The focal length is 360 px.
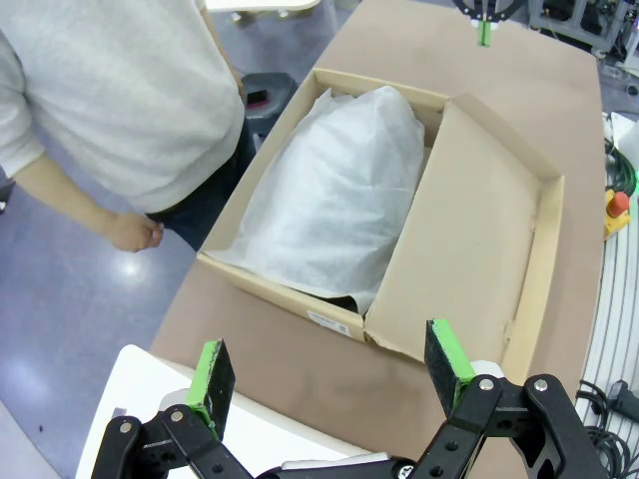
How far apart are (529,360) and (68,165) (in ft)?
9.054

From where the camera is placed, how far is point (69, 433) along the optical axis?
4.616ft

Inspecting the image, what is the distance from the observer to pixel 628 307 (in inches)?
19.92

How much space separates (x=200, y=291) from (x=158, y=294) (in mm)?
1250

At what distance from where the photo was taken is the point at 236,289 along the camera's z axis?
0.518 m

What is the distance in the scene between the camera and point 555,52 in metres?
0.620

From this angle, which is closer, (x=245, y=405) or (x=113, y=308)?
(x=245, y=405)

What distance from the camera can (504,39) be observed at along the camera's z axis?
64.8 centimetres

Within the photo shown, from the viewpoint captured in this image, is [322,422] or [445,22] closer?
[322,422]

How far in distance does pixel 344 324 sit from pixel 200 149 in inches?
17.10

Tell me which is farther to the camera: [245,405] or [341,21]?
[341,21]

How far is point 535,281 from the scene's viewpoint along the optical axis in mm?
430

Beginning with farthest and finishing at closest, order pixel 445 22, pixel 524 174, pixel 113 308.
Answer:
pixel 113 308, pixel 445 22, pixel 524 174

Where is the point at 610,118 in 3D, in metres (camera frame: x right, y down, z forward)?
(0.733, -0.320, 0.666)

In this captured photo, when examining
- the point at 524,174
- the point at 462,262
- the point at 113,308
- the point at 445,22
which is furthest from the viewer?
the point at 113,308

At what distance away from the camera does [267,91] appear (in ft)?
4.356

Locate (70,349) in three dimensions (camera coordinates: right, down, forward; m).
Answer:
(-1.353, 0.568, 1.582)

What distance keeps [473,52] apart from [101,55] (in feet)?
2.257

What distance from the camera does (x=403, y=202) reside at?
45.9 centimetres

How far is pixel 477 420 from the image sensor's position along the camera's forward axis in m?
0.080

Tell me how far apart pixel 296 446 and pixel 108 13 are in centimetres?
63.1

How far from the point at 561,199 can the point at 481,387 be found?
481mm

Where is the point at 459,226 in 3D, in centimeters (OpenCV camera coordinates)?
(16.5, -2.2, 40.8)
